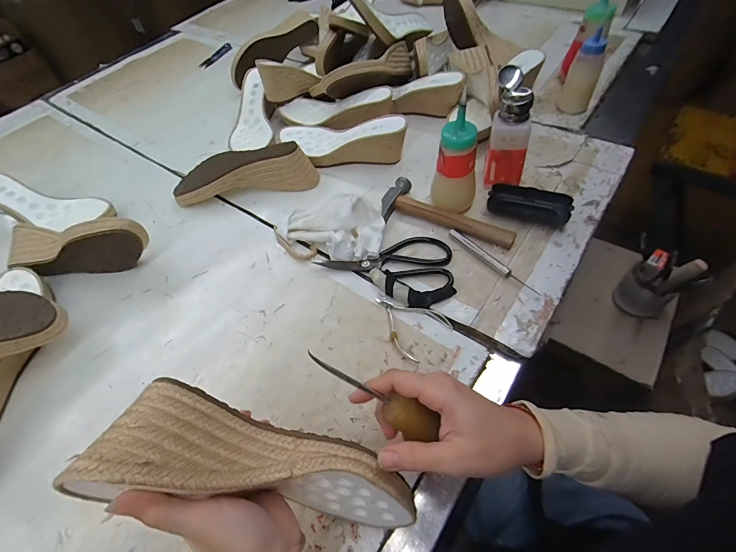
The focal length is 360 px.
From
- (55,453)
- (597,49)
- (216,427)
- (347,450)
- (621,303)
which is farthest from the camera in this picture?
(621,303)

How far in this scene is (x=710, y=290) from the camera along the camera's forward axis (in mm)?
645

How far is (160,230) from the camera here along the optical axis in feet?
1.909

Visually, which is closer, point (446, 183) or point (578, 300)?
point (446, 183)

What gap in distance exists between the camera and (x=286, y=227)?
536 millimetres

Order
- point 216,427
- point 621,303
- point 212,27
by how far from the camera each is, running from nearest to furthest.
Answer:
point 216,427 → point 621,303 → point 212,27

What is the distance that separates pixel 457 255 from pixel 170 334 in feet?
1.304

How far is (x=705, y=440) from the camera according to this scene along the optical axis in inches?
11.79

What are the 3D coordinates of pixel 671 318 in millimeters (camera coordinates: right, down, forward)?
(578, 82, 682)

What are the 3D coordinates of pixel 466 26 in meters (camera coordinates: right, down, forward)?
(0.197, -0.499, 0.714)

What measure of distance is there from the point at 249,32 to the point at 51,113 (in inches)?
21.39

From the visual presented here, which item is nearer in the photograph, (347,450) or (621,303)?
(347,450)

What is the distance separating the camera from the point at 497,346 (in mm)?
426

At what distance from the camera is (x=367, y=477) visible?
0.268 m

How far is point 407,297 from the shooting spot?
0.454 meters

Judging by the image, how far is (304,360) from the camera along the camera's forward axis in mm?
427

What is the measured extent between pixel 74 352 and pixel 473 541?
582mm

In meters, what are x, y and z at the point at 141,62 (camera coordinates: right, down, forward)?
(-0.619, -0.583, 0.974)

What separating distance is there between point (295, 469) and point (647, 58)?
106.6 centimetres

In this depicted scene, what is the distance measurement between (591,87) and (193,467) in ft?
2.513

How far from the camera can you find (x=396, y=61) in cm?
71.5

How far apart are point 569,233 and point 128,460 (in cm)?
54.5
